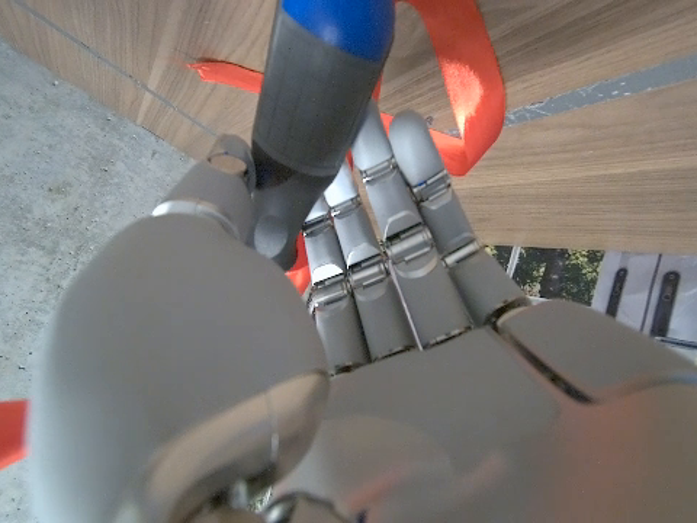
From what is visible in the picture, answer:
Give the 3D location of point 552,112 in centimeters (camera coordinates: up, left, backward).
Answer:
(11.2, -16.8, -26.9)

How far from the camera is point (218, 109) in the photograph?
498 millimetres

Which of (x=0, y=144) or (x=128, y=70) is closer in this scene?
(x=128, y=70)

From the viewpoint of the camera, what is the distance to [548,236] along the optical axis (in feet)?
1.479

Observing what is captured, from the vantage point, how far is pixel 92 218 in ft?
2.221

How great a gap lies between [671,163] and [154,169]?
85.2 cm

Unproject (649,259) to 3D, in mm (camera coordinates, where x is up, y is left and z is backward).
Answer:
(2, -364, -391)

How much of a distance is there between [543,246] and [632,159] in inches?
8.60

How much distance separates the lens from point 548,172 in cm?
33.3

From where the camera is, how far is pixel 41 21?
1.527 feet

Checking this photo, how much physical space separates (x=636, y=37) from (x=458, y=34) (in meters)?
0.105

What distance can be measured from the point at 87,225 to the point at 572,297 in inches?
34.69

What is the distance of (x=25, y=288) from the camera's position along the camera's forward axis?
2.054 feet

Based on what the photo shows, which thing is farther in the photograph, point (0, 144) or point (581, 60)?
point (0, 144)

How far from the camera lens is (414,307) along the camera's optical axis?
0.321 feet

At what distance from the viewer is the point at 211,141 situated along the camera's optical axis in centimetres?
62.7

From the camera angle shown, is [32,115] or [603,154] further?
[32,115]
